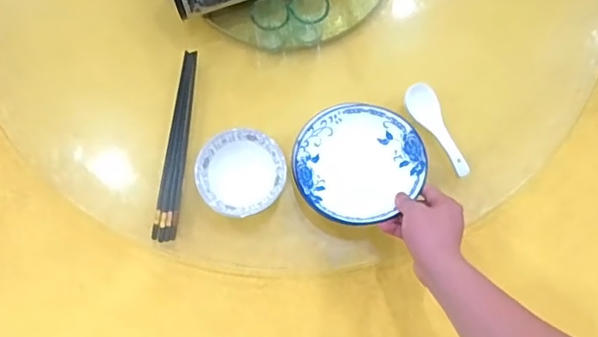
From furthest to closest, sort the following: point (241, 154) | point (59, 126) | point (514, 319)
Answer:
point (59, 126), point (241, 154), point (514, 319)

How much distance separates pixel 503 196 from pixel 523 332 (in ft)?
1.01

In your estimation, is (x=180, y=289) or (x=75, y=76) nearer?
(x=180, y=289)

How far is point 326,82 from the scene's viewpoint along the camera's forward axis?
30.01 inches

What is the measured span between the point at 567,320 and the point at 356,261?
27.8 centimetres

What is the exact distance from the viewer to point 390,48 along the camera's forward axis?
2.578 ft

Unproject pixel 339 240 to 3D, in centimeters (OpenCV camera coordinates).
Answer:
(5.4, 9.6, 68.8)

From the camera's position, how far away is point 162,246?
67.4cm

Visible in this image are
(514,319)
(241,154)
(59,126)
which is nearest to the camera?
(514,319)

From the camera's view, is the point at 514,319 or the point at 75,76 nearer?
the point at 514,319

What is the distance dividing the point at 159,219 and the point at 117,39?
0.29 metres

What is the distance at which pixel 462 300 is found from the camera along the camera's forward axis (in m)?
0.49

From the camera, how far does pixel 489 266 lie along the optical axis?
0.69m

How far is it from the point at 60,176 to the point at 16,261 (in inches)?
4.92

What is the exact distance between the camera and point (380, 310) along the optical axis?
671 mm

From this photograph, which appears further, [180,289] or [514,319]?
[180,289]

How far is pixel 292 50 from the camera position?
0.78 meters

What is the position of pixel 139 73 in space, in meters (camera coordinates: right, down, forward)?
(-0.231, -0.137, 0.744)

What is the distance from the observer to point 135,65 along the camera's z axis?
2.457 feet

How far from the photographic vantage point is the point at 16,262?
2.142 feet

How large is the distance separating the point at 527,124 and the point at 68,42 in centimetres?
67.6

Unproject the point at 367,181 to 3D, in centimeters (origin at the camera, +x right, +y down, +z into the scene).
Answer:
(8.6, 1.7, 65.9)

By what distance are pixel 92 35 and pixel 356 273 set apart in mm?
513
